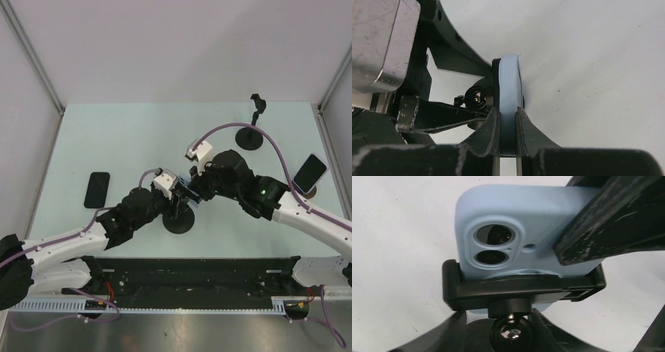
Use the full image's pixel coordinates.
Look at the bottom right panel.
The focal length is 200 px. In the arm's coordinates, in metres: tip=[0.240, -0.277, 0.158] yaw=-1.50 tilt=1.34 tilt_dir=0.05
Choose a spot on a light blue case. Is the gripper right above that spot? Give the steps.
Light blue case: pixel (524, 224)
Where the gripper would land: (497, 307)
Error right in the picture ≈ 0.005 m
Error up in the picture ≈ 0.005 m
Picture right, in the arm's axes = (cos(yaw), sin(yaw)) = (cos(-1.50), sin(-1.50)) = (0.071, -0.997)
Picture up, in the arm's axes = (-sin(yaw), cos(yaw)) = (0.997, 0.071)
Move = error right · picture right + error up · picture up = 0.005 · (0.071, -0.997) + 0.005 · (0.997, 0.071) = (0.005, -0.005) m
Goal = tip + move = (0.240, -0.277) + (0.005, -0.005) = (0.245, -0.282) m
Distance to move = √(0.005² + (-0.005)²) = 0.007 m
Lined up (within 0.02 m)? 0.007 < 0.02, so yes
